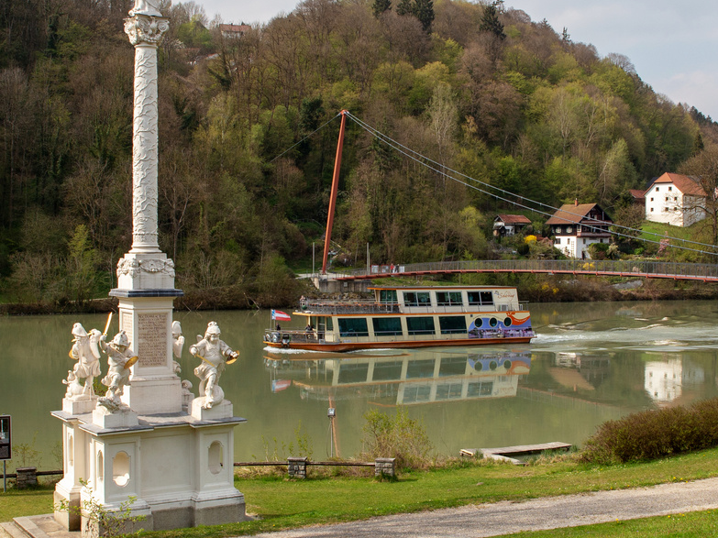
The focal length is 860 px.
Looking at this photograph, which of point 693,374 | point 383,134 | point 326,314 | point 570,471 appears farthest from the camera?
point 383,134

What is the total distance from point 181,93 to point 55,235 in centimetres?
1553

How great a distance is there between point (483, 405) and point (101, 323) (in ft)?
85.0

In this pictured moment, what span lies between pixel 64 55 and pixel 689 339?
46461 mm

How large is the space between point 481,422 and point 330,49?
62354 millimetres

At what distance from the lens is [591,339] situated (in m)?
42.3

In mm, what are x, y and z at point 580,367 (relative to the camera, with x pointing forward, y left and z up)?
(33647, -8866, -3921)

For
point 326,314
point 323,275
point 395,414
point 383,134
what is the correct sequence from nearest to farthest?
point 395,414, point 326,314, point 323,275, point 383,134

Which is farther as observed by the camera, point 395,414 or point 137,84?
point 395,414

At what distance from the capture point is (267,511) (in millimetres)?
11384

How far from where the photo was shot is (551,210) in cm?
7610

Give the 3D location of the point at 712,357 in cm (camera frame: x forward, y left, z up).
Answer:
(3370, -1424, -359)

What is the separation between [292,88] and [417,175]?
1352cm

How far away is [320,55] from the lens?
77.8 m

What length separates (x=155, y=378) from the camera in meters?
11.1

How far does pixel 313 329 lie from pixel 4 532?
30403 millimetres

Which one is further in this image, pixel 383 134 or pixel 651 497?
pixel 383 134

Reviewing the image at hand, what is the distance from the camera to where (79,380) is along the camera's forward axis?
37.3ft

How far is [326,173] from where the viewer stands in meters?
69.9

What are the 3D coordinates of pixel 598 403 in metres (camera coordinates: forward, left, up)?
(24.58, -7.00, -3.94)

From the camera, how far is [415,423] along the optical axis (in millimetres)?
16603

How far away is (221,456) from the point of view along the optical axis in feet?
35.9

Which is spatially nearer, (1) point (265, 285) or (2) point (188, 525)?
(2) point (188, 525)
